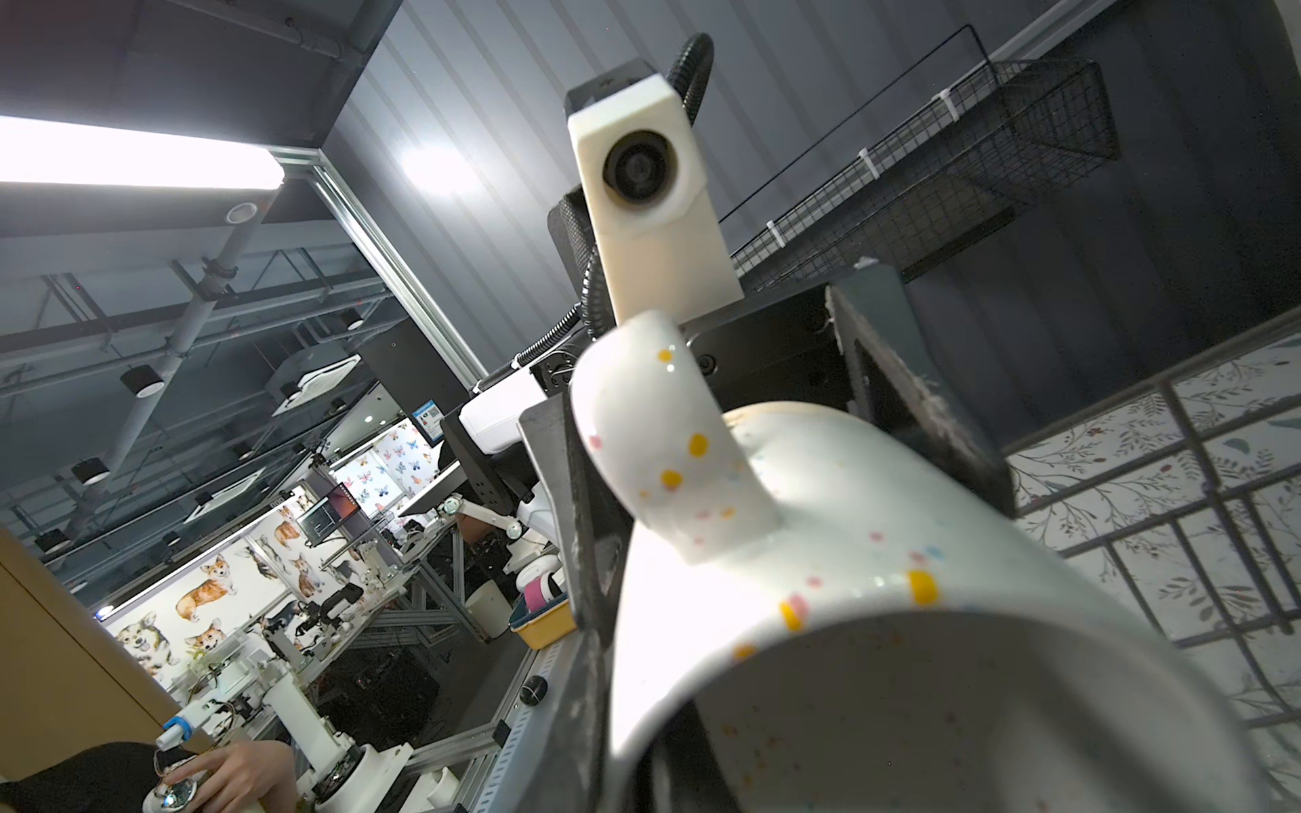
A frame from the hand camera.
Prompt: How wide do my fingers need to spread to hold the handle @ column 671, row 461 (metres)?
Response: ~0.017 m

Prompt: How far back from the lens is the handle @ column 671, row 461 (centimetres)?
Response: ~5.9 cm

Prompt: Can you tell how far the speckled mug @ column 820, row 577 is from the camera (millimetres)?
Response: ~56 mm

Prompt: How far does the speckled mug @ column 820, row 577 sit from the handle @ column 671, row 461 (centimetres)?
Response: ~2.2 cm

